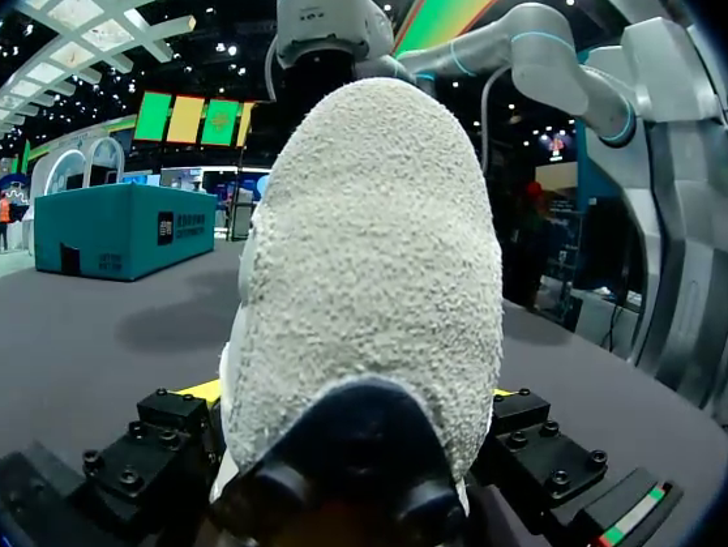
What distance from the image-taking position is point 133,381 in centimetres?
11.2

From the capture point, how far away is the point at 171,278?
1.091 feet

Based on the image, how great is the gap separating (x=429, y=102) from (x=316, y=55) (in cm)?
21.4

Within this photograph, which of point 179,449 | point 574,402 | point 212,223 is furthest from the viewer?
point 212,223

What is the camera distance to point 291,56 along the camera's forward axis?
7.81 inches

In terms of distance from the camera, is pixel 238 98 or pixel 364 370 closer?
pixel 364 370

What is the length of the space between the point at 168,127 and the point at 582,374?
633.0 cm

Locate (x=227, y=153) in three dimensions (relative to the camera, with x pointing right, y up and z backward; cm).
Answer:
(-260.7, 234.3, -451.5)

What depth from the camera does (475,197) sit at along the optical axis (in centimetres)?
6.4

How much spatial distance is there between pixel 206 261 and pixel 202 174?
5.172 m

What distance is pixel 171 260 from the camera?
40.7 cm

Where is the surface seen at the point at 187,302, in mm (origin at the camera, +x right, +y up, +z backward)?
(-193, -30, -257)

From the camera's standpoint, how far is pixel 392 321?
0.174 ft

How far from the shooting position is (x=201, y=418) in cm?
6.2

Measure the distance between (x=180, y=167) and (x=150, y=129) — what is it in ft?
3.942

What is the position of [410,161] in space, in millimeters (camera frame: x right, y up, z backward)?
(11, 26, -61)

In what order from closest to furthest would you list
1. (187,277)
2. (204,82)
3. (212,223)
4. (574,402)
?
(574,402) → (187,277) → (212,223) → (204,82)

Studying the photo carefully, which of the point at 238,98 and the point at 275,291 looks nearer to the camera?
the point at 275,291

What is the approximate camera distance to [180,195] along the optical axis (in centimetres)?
41.2

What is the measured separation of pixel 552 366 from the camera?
0.662 feet

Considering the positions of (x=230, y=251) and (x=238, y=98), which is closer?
(x=230, y=251)

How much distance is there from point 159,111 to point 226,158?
2.010m

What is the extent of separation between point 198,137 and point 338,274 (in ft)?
19.384
